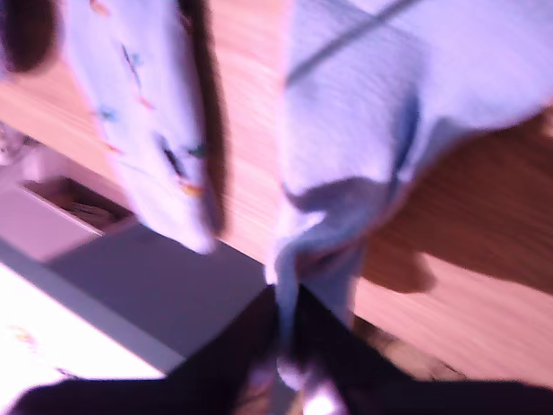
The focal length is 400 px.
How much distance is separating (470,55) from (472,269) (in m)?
0.079

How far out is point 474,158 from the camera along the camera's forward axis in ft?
0.455

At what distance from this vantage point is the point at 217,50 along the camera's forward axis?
166 mm

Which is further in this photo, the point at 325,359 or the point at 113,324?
the point at 113,324

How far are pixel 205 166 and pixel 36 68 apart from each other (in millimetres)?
117

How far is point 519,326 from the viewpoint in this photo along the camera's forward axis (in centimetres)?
15.7

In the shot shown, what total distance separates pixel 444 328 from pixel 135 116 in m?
0.162

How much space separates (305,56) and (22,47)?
0.149 m

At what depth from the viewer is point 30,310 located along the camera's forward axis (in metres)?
0.358

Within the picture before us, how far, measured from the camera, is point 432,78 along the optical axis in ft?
0.431

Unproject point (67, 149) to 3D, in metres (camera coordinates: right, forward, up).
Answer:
(-0.120, 0.236, 0.033)

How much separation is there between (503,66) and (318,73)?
0.191 ft

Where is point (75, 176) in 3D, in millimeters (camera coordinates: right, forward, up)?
(-746, 1523, 117)

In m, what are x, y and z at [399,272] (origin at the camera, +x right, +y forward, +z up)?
(0.052, 0.171, -0.027)

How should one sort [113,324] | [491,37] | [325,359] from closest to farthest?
1. [325,359]
2. [491,37]
3. [113,324]

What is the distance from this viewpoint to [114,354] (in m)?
0.322

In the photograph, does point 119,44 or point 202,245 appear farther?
point 202,245

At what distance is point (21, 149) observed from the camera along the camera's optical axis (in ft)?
4.362

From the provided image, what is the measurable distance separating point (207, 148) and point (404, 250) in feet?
0.324

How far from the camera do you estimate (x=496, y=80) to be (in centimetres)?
12.4

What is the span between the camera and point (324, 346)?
0.090 m

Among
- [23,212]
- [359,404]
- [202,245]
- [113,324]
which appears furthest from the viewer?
[23,212]

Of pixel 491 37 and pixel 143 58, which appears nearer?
pixel 491 37
